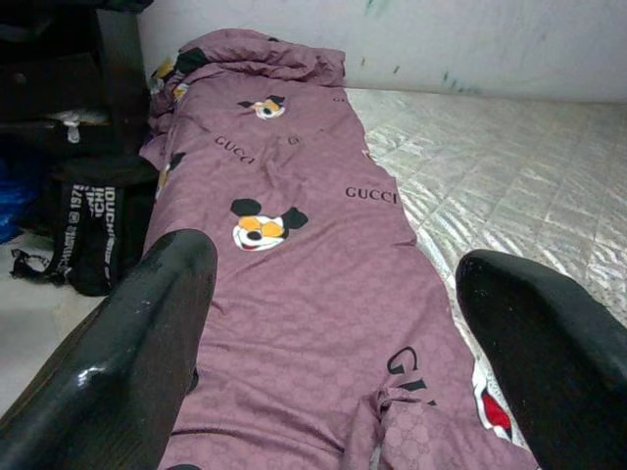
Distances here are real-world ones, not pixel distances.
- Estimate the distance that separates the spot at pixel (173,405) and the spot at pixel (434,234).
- 70.5 cm
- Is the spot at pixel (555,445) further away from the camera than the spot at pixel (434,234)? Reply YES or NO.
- NO
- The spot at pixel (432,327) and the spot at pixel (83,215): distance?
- 82.4 cm
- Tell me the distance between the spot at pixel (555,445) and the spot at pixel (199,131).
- 91.0 cm
